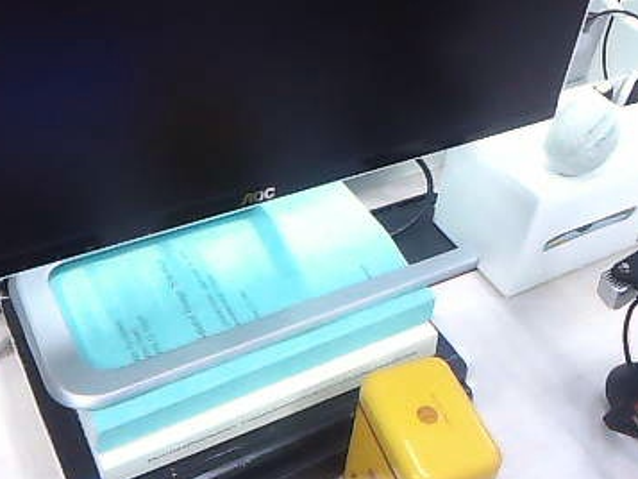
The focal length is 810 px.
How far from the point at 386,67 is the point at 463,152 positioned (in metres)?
0.23

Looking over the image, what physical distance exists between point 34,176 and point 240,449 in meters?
0.23

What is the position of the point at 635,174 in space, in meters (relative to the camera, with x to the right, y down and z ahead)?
(0.279, -0.057, 0.701)

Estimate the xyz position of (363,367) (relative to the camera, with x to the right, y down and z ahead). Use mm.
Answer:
(32, 91, 581)

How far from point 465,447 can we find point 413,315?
15.1 cm

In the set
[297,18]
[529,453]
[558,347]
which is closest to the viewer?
[297,18]

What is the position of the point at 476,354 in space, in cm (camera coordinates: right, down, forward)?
(13.3, 9.7, 68.3)

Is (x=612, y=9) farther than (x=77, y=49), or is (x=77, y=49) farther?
(x=612, y=9)

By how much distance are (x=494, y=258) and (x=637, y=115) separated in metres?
0.20

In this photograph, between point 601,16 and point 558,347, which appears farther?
point 601,16

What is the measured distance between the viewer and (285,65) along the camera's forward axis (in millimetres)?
457

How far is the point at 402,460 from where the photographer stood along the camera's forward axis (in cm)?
45.3

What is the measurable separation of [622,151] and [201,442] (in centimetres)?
43.8

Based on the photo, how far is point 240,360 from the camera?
0.54m

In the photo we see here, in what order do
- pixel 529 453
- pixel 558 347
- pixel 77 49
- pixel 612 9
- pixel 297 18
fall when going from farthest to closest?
pixel 612 9
pixel 558 347
pixel 529 453
pixel 297 18
pixel 77 49

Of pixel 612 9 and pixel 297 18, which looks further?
pixel 612 9

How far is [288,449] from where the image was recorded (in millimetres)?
563

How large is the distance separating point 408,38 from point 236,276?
0.688 feet

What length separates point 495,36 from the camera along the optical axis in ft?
1.74

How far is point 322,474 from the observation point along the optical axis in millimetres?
582

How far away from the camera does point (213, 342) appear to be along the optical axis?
0.54 meters

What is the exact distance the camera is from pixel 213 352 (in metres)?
0.54

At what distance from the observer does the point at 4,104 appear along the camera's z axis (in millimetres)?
390
